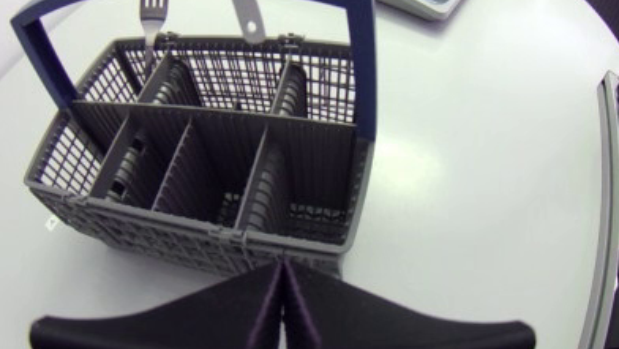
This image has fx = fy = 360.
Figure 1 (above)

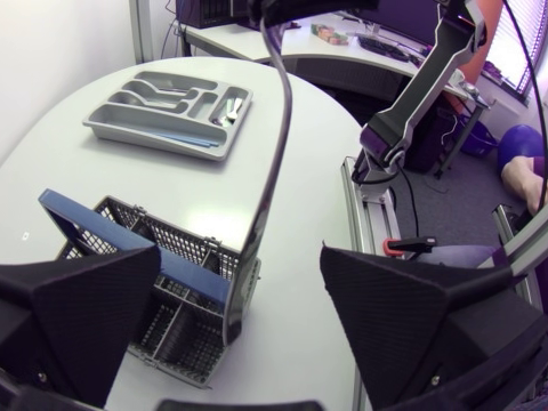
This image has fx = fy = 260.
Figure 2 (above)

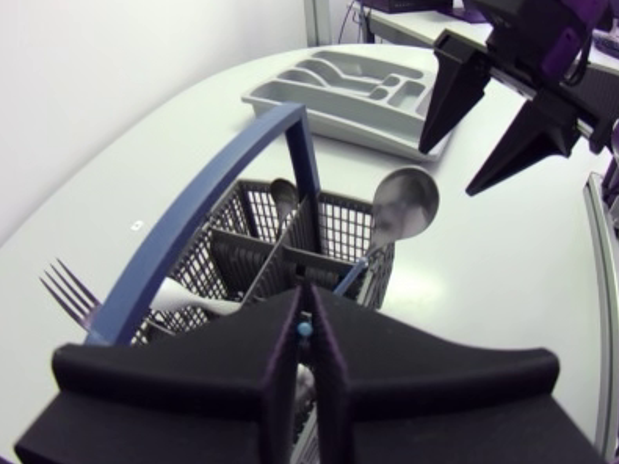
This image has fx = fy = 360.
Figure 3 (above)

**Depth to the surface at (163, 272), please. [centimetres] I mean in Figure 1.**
27.6

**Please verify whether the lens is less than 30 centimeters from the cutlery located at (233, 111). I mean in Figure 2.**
No.

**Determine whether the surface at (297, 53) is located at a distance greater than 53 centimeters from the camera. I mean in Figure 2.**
Yes.

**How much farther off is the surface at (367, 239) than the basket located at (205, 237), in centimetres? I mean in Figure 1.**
10.7

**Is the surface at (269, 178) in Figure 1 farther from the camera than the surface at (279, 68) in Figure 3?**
No.

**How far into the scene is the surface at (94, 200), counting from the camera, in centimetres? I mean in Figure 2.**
40.8

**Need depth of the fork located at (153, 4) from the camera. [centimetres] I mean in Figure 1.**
24.1

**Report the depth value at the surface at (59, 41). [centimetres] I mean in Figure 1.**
47.5

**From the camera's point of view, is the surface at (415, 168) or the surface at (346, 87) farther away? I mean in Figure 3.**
surface at (346, 87)

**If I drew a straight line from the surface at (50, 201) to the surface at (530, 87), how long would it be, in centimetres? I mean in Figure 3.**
72.4

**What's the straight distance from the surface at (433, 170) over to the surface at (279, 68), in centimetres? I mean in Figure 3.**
53.2

